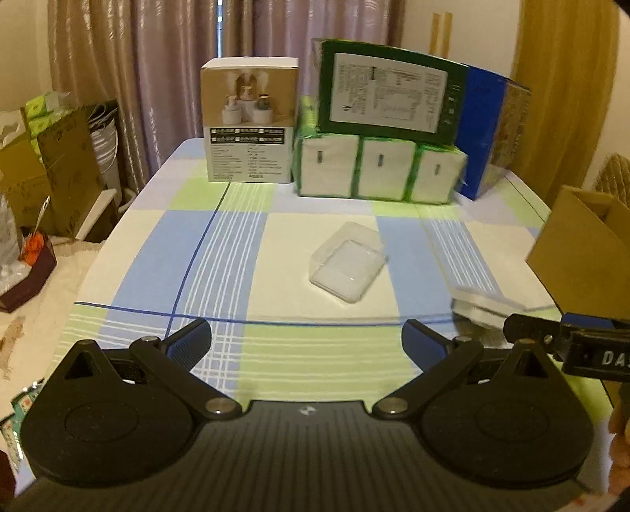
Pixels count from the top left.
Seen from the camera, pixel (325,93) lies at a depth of 33 cm.
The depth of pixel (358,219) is 39 cm.
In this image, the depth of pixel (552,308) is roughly 28 cm.
